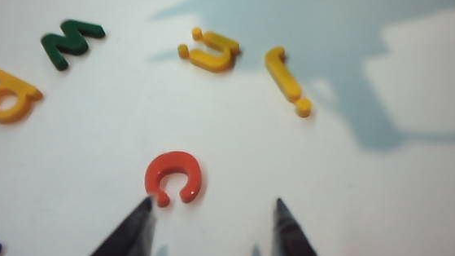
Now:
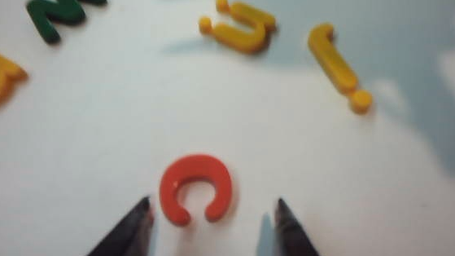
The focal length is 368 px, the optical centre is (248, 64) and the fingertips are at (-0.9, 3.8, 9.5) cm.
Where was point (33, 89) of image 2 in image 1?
[47, 106]
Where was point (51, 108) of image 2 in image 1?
[61, 120]
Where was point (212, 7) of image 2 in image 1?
[189, 36]
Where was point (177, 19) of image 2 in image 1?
[160, 47]
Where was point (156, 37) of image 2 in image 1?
[144, 61]
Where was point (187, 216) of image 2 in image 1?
[167, 199]
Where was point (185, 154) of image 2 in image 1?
[165, 152]
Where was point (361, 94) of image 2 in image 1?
[304, 101]
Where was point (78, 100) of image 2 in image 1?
[82, 113]
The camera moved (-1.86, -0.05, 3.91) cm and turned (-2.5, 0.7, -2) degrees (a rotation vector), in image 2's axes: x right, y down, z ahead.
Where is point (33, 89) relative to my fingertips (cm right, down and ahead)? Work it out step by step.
Match in image 1: (47, 106)
Lens distortion: small
Without the rotation = (47, 106) rotated by (2.5, -0.7, 2) degrees = (41, 83)
Disparity in x = 41 − 33 = 8 px, too small to triangulate
Estimated depth ≈ 14.6 cm
Right of the camera = (x − centre x) × depth ÷ focal length = (33 − 248) × 14.6 ÷ 368 = -8.5 cm
Down from the camera = (y − centre y) × depth ÷ focal length = (89 − 64) × 14.6 ÷ 368 = 1.0 cm
Offset = (right, down, depth) − fingertips = (-8.5, 1.0, 14.6) − (-0.9, 3.8, 9.5) = (-7.6, -2.8, 5.1) cm
Between the fingers? no
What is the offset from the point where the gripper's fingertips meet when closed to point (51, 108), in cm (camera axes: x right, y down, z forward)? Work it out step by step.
Match in image 1: (61, 120)
Lens distortion: small
Without the rotation = (61, 120) rotated by (2.5, -0.7, 2) degrees = (55, 97)
Disparity in y = 97 − 108 = -11 px
Pixels from centre = 97 − 64 = 33 px
Depth = (focal length × move down − pixels from centre × move ahead) ÷ disparity = (368 × (-0.05) − 33 × 3.91) ÷ (-11) = (-18.4 − 129.03) ÷ (-11) = -147.43 ÷ (-11) = 13.4 cm
Right of the camera = (x − centre x) × depth ÷ focal length = (51 − 248) × 13.4 ÷ 368 = -7.2 cm
Down from the camera = (y − centre y) × depth ÷ focal length = (108 − 64) × 13.4 ÷ 368 = 1.6 cm
Offset = (right, down, depth) − fingertips = (-7.2, 1.6, 13.4) − (-0.9, 3.8, 9.5) = (-6.3, -2.2, 3.9) cm
Between the fingers? no
